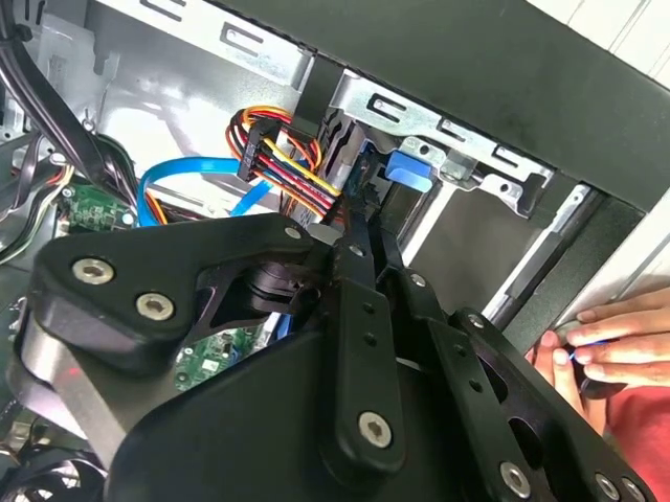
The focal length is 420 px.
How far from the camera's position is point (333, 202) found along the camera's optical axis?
0.158m

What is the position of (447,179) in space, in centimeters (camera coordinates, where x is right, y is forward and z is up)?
(4.3, 15.7, 2.6)

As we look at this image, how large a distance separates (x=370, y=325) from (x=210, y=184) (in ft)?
0.839

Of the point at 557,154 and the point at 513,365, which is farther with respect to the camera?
the point at 557,154

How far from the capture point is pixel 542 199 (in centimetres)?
14.9

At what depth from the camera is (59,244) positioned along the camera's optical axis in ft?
0.230

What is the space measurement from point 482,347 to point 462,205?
161mm

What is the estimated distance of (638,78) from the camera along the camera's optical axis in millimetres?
127

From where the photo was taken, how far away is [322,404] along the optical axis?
0.226 ft

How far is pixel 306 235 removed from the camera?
119mm

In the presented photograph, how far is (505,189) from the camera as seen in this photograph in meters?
0.157

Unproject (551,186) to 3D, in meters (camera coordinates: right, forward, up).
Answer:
(0.078, 0.147, 0.022)

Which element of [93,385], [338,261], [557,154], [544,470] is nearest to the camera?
[93,385]

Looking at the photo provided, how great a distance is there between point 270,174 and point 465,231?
0.441 feet

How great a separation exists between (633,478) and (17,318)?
37.0 cm

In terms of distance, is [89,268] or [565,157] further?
[565,157]

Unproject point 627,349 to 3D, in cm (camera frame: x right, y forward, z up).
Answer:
(25.2, 35.1, -8.6)

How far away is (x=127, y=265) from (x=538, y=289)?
5.81 inches

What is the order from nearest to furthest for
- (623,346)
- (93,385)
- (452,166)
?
1. (93,385)
2. (452,166)
3. (623,346)

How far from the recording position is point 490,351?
0.109 m

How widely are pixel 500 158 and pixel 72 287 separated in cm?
12.9

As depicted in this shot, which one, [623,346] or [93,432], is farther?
[623,346]

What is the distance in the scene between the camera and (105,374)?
0.214ft
